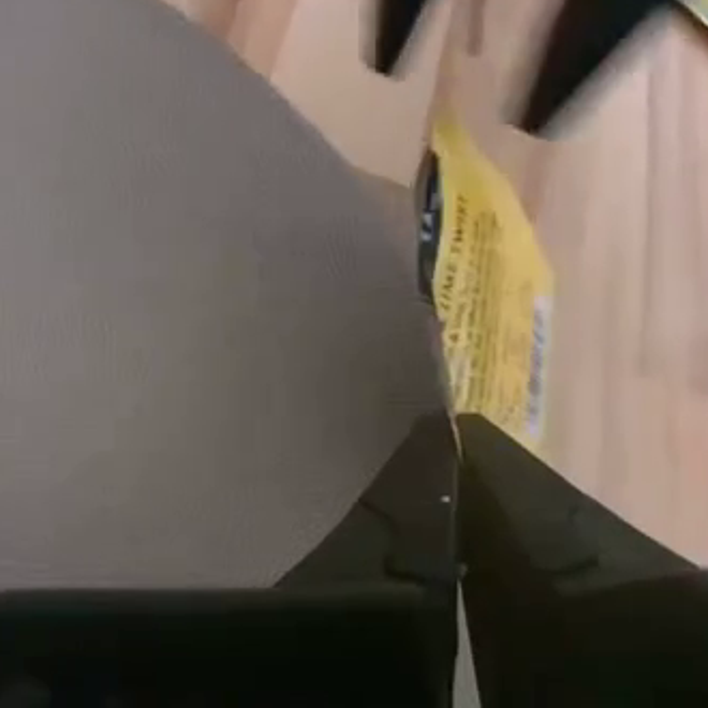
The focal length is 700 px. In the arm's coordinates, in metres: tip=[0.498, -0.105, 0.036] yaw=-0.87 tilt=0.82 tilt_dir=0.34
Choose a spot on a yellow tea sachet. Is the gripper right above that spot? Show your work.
Yellow tea sachet: at (483, 288)
Spot straight below the gripper: (366, 487)
Offset right in the image ≈ 0.007 m
Offset up in the image ≈ 0.028 m
Image right, in the arm's axes = (cos(yaw), sin(yaw)) = (cos(-0.87), sin(-0.87)) = (0.645, -0.764)
Image up, in the arm's axes = (-sin(yaw), cos(yaw)) = (0.764, 0.645)
Move = offset right * image right + offset up * image up = 0.007 * (0.645, -0.764) + 0.028 * (0.764, 0.645) = (0.026, 0.013) m
Goal = tip + move = (0.498, -0.105) + (0.026, 0.013) = (0.524, -0.092) m
Distance to move = sqrt(0.026^2 + 0.013^2) = 0.029 m
Lined up (within 0.02 m)? 0.029 >= 0.02, so no
